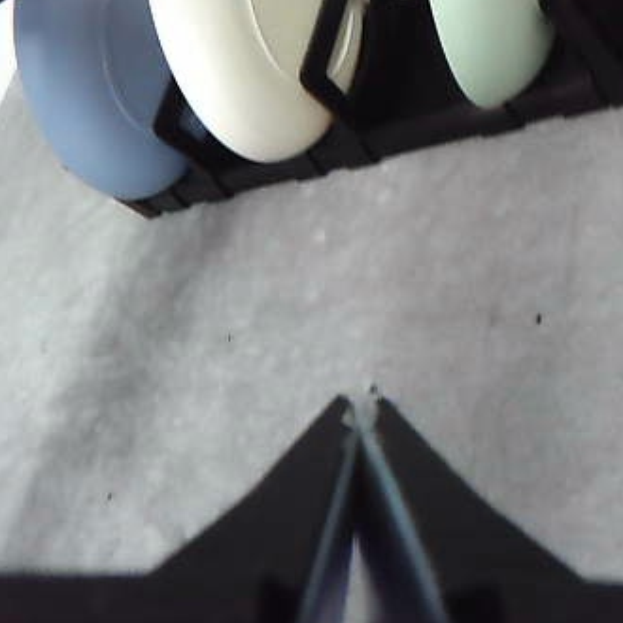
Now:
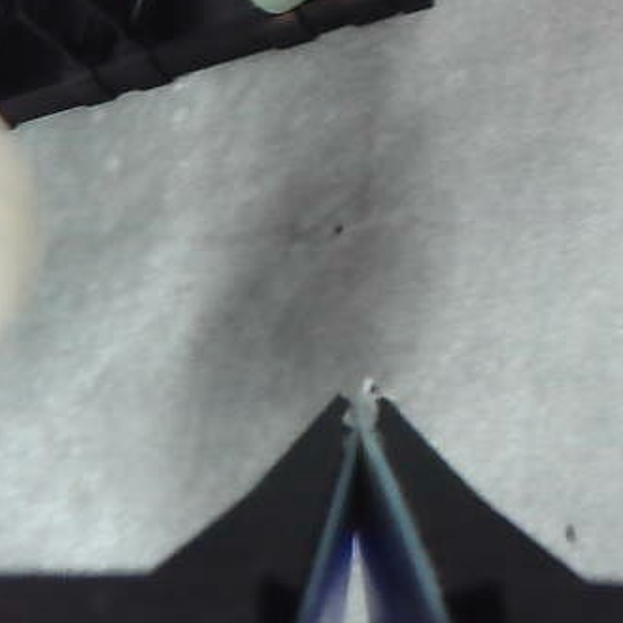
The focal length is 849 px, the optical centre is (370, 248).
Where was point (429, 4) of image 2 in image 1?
out of view
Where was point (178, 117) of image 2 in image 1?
[383, 197]
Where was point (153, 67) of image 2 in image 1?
[362, 148]
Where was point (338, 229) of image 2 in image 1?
[539, 318]
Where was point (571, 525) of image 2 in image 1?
out of view
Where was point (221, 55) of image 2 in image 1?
[428, 140]
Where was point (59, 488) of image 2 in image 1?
hidden
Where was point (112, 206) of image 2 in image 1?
[317, 277]
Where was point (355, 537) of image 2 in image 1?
on the gripper
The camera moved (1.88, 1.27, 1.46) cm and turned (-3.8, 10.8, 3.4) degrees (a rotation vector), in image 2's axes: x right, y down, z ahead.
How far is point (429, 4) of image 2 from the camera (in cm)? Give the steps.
Same point in image 1: out of view, so can't triangulate
Estimated depth ≈ 40.8 cm
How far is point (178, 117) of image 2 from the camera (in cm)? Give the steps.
Same point in image 1: (383, 197)
Lens distortion: small
Without the rotation = (383, 197) rotated by (3.8, -10.8, -3.4) degrees = (216, 143)
Shift in x = 216 - 178 = 38 px
Pixels from centre = 216 - 370 = -154 px
Depth = (focal length × move right - pixels from centre × move ahead) / shift = (849 × 1.88 - (-154) × 1.46) / 38 = (1596.12 - (-224.84)) / 38 = 1820.96 / 38 = 47.9 cm
